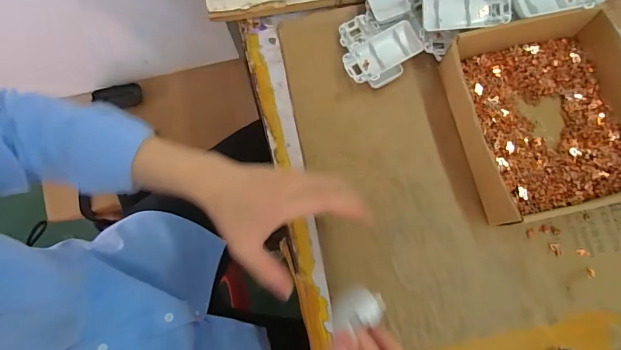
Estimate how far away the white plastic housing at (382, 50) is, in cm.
46.9
